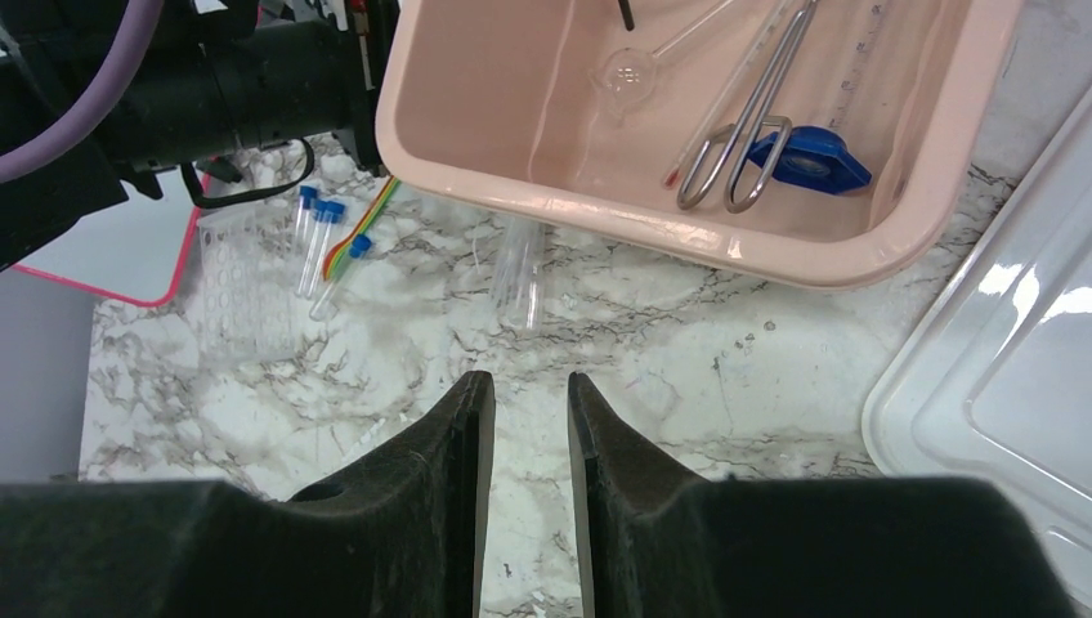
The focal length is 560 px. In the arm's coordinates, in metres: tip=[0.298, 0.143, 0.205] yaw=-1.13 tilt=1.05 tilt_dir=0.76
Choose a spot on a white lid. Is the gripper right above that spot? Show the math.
White lid: pixel (980, 399)
Spot straight below the gripper: (701, 372)
Offset right in the image ≈ 0.126 m
Offset up in the image ≈ -0.011 m
Image right, in the arm's axes = (cos(yaw), sin(yaw)) = (cos(-1.13), sin(-1.13)) = (0.427, -0.904)
Image up, in the arm's axes = (-sin(yaw), cos(yaw)) = (0.904, 0.427)
Move = offset right × image right + offset up × image up = 0.126 × (0.427, -0.904) + (-0.011) × (0.904, 0.427) = (0.044, -0.119) m
Goal = tip + move = (0.298, 0.143) + (0.044, -0.119) = (0.342, 0.024) m
Length of the move = √(0.044² + (-0.119)²) = 0.127 m
Lined up (within 0.02 m)? 0.127 ≥ 0.02, so no
